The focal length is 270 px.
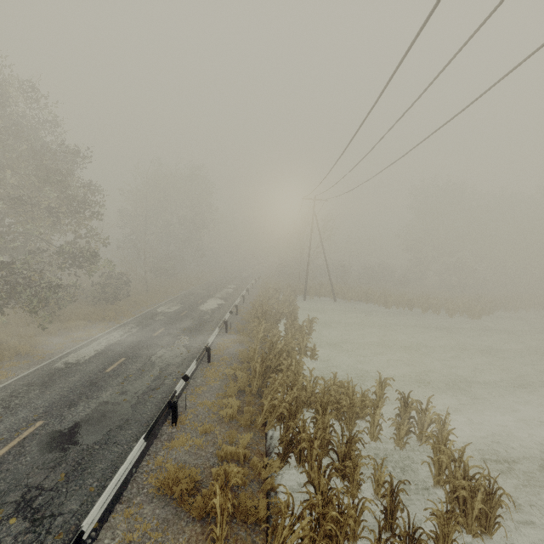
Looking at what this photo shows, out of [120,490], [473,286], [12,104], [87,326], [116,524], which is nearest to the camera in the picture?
[116,524]

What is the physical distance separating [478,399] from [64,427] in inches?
664

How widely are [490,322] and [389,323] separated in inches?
396

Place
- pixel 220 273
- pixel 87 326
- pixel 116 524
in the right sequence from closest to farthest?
1. pixel 116 524
2. pixel 87 326
3. pixel 220 273

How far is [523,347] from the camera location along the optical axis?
64.6 feet

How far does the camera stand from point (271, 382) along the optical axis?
11117 mm

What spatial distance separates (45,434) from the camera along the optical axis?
838cm

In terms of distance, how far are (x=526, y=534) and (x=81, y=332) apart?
894 inches

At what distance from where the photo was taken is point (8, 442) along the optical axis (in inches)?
315

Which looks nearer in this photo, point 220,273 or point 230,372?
point 230,372

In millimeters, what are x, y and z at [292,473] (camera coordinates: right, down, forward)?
(623, 6016, 8141)

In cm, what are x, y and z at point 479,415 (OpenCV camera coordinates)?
(877, 605, 1148)

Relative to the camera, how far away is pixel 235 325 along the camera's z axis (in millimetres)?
21188

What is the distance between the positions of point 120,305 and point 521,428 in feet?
93.6

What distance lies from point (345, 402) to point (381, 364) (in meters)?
7.95

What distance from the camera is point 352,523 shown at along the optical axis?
5465 mm

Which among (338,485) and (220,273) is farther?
(220,273)

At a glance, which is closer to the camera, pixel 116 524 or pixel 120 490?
pixel 116 524

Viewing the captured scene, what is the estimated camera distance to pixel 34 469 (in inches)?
280

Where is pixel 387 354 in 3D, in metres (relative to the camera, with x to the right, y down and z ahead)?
(7.65, 5.45, 18.06)

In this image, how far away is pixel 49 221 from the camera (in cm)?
1620
